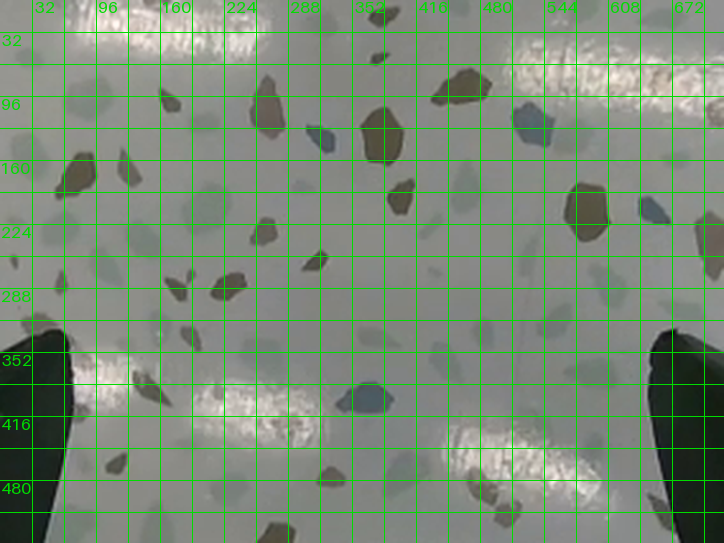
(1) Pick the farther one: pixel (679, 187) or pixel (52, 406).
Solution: Pixel (679, 187).
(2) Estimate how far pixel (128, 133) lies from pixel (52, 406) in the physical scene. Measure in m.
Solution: 0.224 m.
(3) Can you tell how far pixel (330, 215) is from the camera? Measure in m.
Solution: 0.339 m.
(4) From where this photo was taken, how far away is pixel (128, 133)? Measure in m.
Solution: 0.351 m.
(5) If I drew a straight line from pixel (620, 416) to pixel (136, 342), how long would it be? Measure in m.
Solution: 0.168 m.
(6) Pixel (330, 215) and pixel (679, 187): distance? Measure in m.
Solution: 0.114 m.
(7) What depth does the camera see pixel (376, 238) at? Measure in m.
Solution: 0.337 m.
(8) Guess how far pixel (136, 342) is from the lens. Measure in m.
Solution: 0.357 m.
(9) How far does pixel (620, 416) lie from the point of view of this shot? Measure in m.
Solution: 0.326 m.
